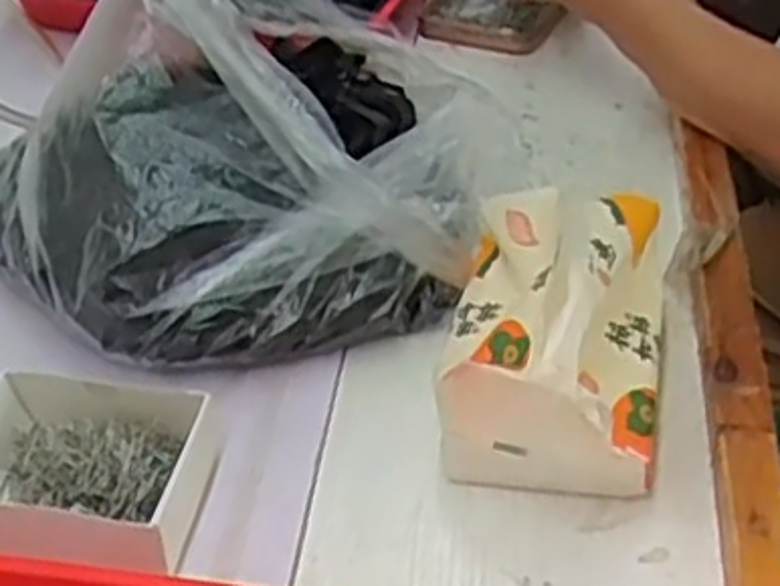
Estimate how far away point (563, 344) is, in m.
0.503
